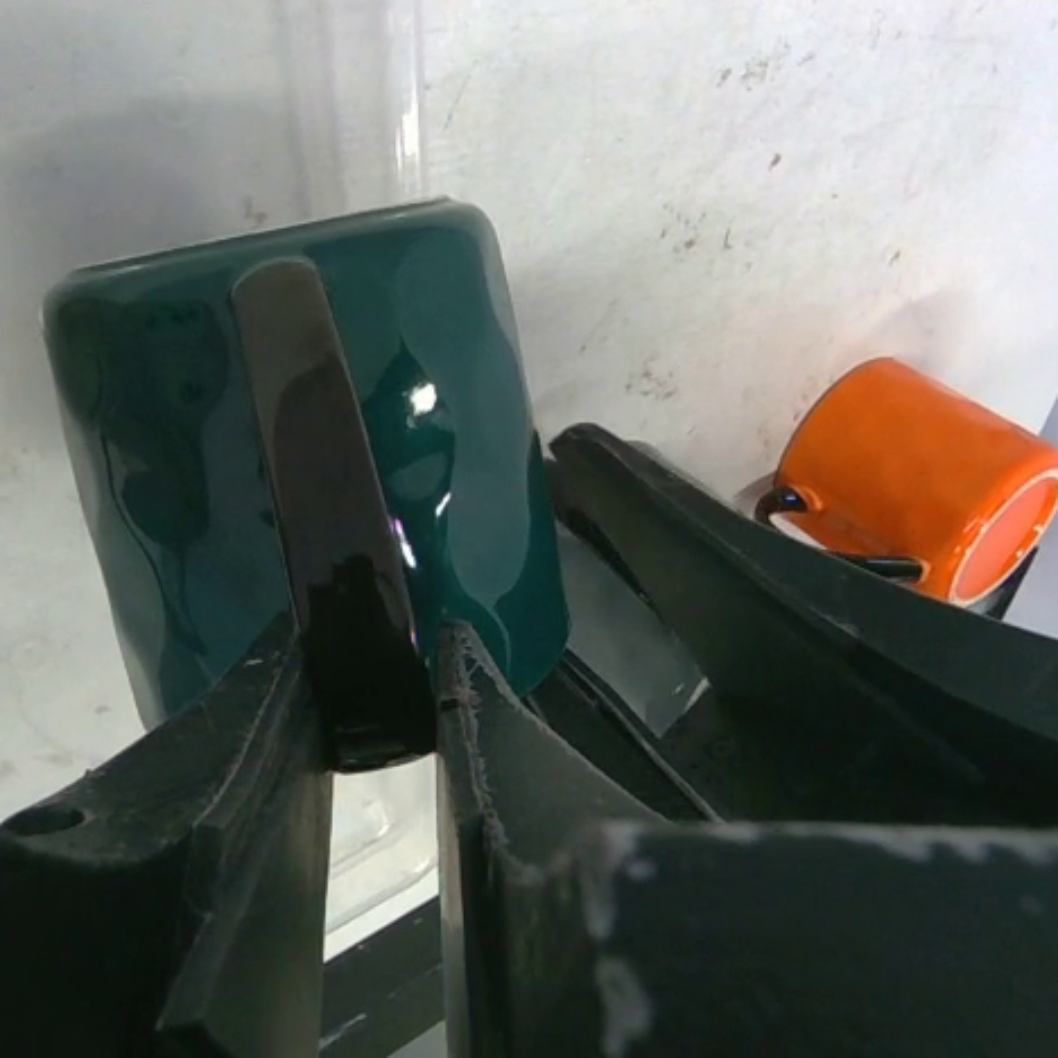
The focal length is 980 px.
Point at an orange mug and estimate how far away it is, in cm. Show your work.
Position in the image: (916, 482)
Edge pixels: (800, 425), (1033, 545)
Size in the image = sqrt((1033 - 800)^2 + (545 - 425)^2) = 262 px
Real size: about 11.4 cm
Distance = focal length * real size / size in the image = 980 * 11.4 / 262 = 42.6 cm
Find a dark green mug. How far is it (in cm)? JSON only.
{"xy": [143, 335], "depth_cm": 14.7}
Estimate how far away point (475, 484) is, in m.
0.162
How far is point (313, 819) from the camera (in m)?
0.107
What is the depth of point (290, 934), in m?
0.090
